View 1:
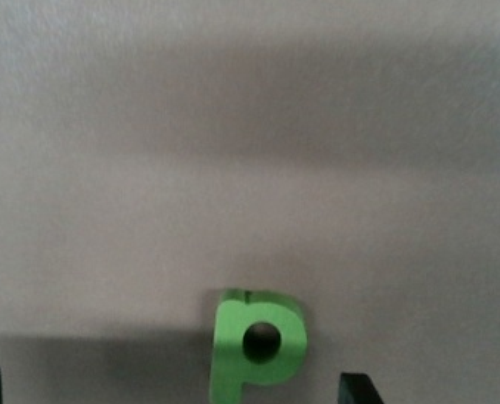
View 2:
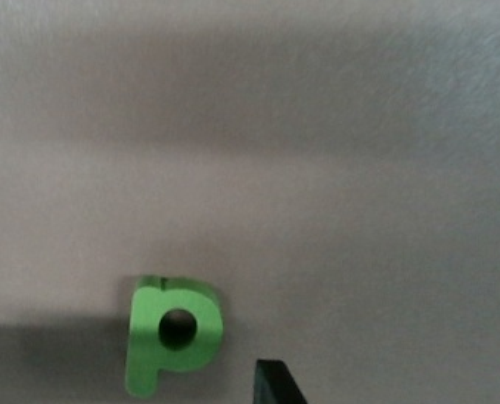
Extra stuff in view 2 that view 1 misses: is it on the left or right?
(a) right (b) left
a
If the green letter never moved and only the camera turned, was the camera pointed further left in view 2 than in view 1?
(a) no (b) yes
a
